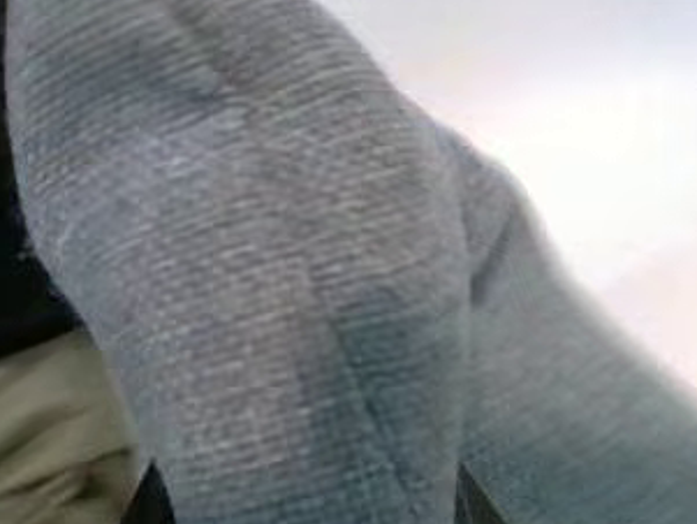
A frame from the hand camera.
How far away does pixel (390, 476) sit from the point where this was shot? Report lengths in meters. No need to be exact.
Its depth is about 0.07 m.
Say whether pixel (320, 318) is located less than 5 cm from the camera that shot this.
nope
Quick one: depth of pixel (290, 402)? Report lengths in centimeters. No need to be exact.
Approximately 7 cm.
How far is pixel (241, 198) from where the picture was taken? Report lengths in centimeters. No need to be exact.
Pixel (241, 198) sits about 7 cm away.
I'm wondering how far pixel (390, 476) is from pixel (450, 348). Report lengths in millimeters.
Somewhere around 12 mm.
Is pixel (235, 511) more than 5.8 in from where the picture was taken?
nope
